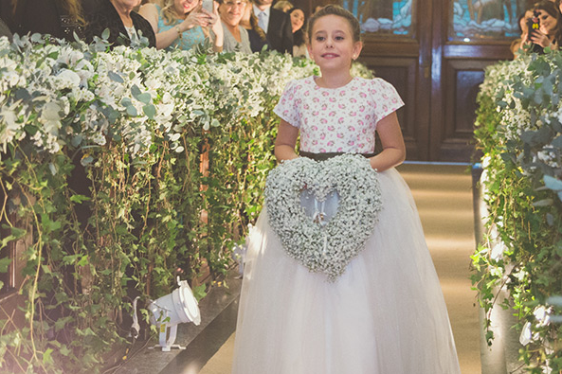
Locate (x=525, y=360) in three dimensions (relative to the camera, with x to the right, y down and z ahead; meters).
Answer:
(0.68, 0.49, 2.87)

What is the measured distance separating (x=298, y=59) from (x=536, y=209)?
6841 mm

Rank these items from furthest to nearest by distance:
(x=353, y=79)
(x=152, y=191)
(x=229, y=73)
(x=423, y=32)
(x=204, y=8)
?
(x=423, y=32) → (x=204, y=8) → (x=229, y=73) → (x=152, y=191) → (x=353, y=79)

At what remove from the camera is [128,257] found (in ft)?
12.7

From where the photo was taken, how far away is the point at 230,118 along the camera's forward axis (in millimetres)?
5554

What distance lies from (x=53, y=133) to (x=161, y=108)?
100 cm

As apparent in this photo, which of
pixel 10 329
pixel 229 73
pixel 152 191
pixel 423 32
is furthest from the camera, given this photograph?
pixel 423 32

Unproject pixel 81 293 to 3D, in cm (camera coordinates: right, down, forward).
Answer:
(-70, 37, 373)

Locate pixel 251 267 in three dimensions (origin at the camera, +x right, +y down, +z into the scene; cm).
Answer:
(-10, 27, 352)

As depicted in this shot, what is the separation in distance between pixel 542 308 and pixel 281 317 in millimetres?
834

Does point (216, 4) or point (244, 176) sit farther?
point (216, 4)

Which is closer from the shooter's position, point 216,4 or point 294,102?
point 294,102

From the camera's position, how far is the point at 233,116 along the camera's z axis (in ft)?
18.4

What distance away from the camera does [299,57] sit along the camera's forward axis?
10184 millimetres

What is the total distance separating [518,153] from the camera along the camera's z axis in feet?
10.2

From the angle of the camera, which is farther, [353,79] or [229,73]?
[229,73]

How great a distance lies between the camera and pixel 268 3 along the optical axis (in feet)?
33.5

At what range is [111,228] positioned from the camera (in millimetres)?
3851

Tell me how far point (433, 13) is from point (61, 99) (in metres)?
9.93

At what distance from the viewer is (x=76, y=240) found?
343cm

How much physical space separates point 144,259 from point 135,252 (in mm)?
204

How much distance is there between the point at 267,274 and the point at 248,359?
280 millimetres

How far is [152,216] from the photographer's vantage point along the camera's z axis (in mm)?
4421
